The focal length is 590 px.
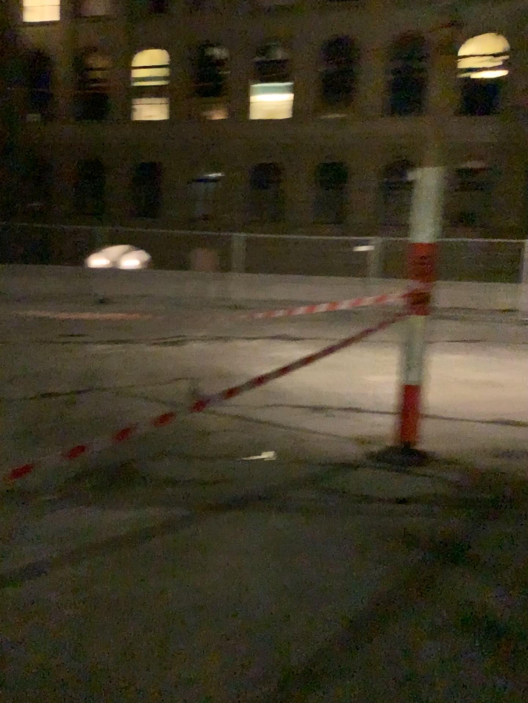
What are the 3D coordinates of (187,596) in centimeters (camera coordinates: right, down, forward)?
(-31, 102, 238)

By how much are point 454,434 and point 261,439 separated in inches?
60.5

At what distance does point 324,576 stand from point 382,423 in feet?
7.94

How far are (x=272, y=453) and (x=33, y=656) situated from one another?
226 cm

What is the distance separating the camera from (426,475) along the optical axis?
12.3ft

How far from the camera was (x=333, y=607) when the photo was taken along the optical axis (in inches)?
90.9

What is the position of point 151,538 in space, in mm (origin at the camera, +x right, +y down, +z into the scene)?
(-544, 949, 2855)

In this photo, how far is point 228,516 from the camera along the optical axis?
10.2ft

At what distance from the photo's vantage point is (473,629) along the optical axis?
219cm

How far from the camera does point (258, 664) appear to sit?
1.98 metres

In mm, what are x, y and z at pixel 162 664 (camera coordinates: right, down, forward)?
(-341, 1087, 1982)

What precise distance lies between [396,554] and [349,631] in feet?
2.12

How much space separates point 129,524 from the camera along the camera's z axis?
2996 mm

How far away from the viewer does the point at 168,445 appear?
166 inches

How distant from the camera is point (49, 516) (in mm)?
3084

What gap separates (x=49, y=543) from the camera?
2.80m

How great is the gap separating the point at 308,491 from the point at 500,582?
1.21 m
